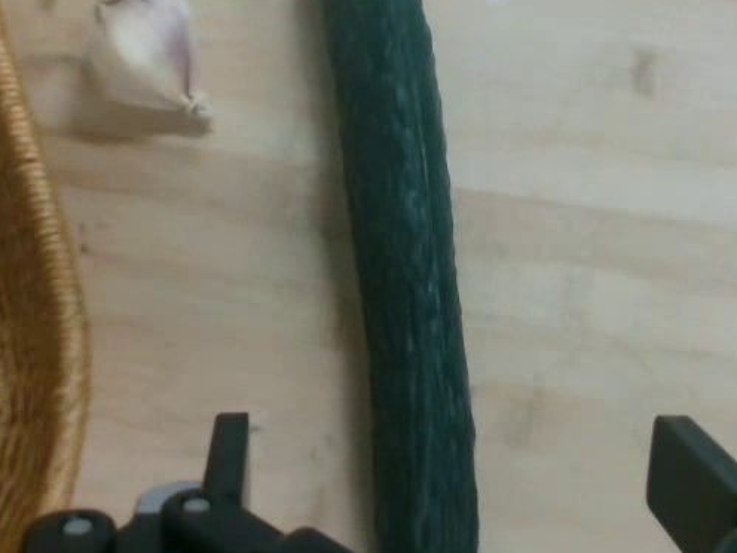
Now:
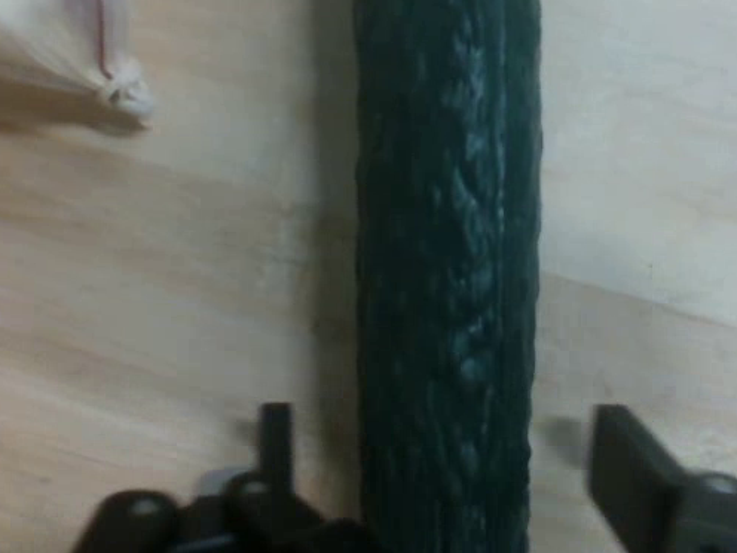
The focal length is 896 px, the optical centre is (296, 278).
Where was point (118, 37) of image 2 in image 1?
[196, 75]
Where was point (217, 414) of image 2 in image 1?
[269, 294]
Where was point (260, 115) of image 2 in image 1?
[279, 118]
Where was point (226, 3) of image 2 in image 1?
[253, 58]
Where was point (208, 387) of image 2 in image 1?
[262, 279]
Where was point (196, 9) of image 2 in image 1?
[236, 63]
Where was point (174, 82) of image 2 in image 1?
[226, 105]
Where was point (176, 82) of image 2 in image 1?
[227, 105]
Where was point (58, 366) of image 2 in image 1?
[170, 276]
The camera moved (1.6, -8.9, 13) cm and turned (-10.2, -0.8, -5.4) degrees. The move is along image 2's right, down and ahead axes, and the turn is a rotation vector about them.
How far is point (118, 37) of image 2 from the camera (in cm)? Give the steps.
Match in image 1: (196, 75)
Lens distortion: small
Without the rotation = (196, 75) rotated by (10.2, 0.8, 5.4) degrees = (232, -110)
Disparity in y = -110 − 37 = -147 px
Pixels from centre = -110 − 278 = -388 px
Depth = (focal length × move down − pixels from centre × move ahead) ÷ disparity = (896 × (-8.9) − (-388) × 13) ÷ (-147) = (-7974.4 − (-5044)) ÷ (-147) = -2930.4 ÷ (-147) = 19.9 cm
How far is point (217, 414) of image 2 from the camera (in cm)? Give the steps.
Match in image 1: (269, 294)
Lens distortion: small
Without the rotation = (269, 294) rotated by (10.2, 0.8, 5.4) degrees = (287, 131)
Disparity in y = 131 − 414 = -283 px
Pixels from centre = 131 − 278 = -147 px
Depth = (focal length × move down − pixels from centre × move ahead) ÷ disparity = (896 × (-8.9) − (-147) × 13) ÷ (-283) = (-7974.4 − (-1911)) ÷ (-283) = -6063.4 ÷ (-283) = 21.4 cm
